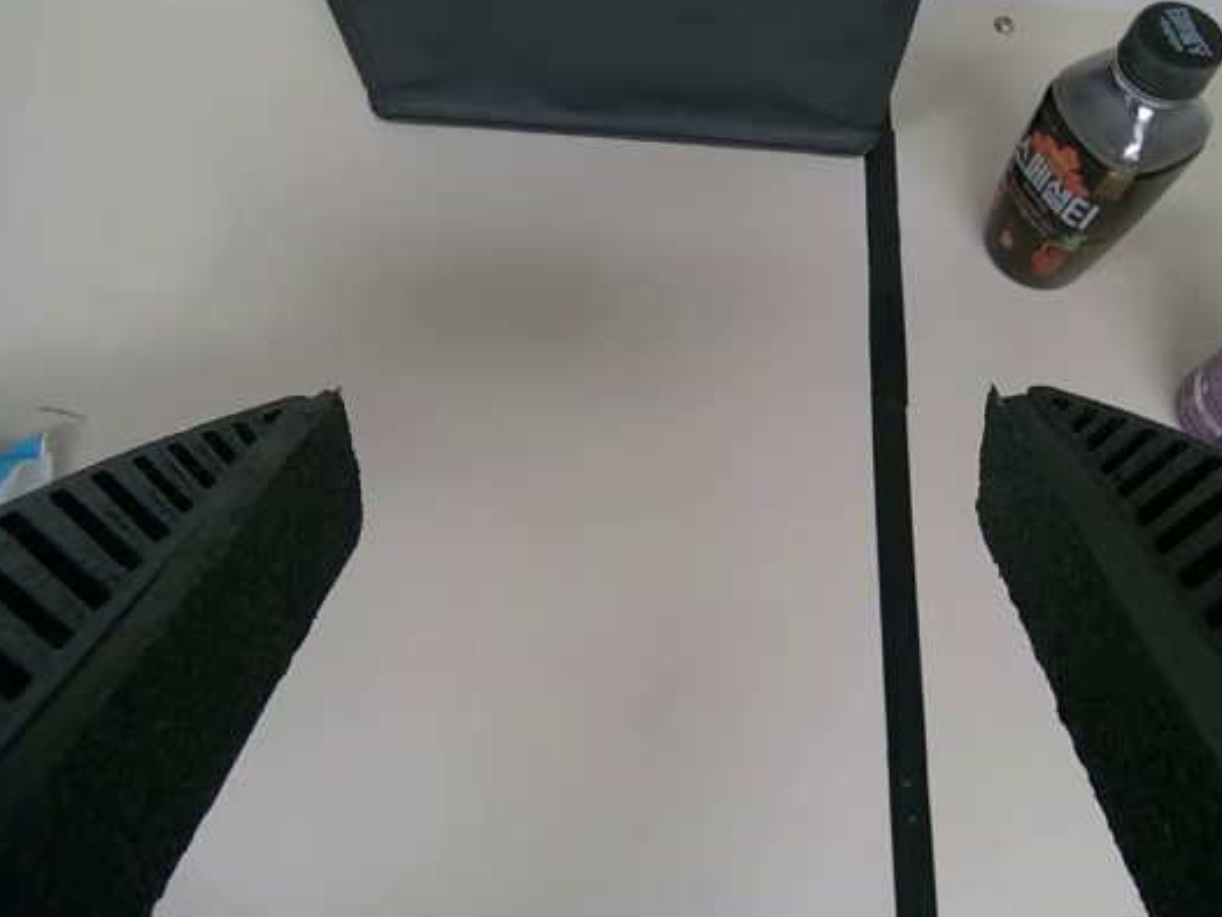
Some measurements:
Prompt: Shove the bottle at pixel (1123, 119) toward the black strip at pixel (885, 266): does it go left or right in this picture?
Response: left

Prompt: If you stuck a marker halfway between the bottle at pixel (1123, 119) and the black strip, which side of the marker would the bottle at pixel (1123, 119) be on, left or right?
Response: right

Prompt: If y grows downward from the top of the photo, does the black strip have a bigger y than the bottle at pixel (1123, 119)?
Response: yes

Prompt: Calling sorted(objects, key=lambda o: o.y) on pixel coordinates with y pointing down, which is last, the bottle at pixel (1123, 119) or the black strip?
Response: the black strip

